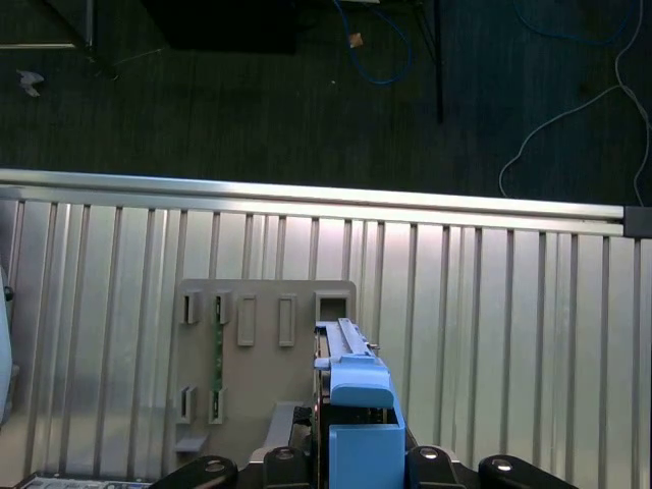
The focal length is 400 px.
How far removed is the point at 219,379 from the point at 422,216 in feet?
1.003

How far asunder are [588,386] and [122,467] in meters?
0.563

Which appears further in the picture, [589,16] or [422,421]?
[589,16]

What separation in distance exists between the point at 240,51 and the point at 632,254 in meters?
1.276

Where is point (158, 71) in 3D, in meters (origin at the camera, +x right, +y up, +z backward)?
(-0.563, 0.596, -1.339)

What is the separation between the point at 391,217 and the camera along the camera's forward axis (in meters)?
0.490

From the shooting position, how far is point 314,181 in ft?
4.310

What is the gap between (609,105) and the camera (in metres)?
1.359

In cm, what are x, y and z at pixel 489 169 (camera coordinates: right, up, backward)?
(54.0, 26.6, -133.0)

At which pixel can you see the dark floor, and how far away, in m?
[203,102], 1.332 m

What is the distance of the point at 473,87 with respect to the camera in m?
1.350

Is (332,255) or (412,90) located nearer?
(332,255)

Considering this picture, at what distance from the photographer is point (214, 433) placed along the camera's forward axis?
1.506ft

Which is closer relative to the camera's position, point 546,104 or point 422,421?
point 422,421

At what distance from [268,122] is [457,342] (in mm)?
1059

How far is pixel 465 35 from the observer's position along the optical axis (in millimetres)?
1363

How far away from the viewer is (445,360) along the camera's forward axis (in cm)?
48.0

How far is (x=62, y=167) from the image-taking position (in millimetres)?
1310
